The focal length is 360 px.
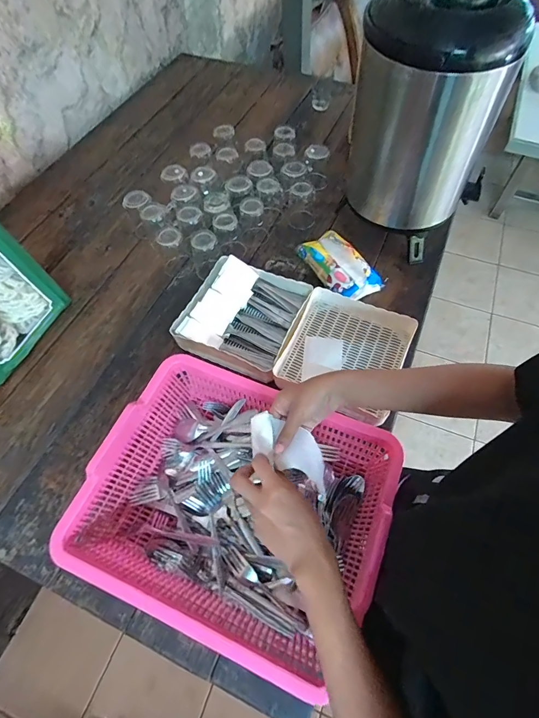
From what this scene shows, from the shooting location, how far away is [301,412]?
0.449m

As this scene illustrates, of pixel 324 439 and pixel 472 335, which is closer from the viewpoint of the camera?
pixel 324 439

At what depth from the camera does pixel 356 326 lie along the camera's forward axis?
28.30 inches

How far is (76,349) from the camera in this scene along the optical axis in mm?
732

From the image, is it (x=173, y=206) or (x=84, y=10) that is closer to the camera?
(x=173, y=206)

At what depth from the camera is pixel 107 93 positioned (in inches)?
44.38

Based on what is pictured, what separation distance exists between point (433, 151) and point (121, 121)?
0.958 metres

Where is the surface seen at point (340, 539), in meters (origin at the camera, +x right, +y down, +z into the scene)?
(0.106, 0.265, 0.538)

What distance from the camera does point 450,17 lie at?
0.460 m

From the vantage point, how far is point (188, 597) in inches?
18.97

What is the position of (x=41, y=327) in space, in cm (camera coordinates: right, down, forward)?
(-44.8, -6.4, 75.0)

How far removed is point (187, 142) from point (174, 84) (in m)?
0.184

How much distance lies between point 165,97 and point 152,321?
2.664ft

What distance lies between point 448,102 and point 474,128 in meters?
0.090

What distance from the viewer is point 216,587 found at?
51.5 centimetres

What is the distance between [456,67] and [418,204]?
253 mm

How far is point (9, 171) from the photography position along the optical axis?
98.3 cm

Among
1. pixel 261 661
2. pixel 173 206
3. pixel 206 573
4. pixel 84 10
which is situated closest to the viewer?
pixel 261 661

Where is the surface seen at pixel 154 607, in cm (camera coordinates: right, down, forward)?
(-13.2, 28.9, 44.5)

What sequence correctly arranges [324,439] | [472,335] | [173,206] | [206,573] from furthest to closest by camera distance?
[472,335]
[173,206]
[324,439]
[206,573]

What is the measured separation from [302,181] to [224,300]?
0.338 meters

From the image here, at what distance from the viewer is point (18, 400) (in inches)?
27.68
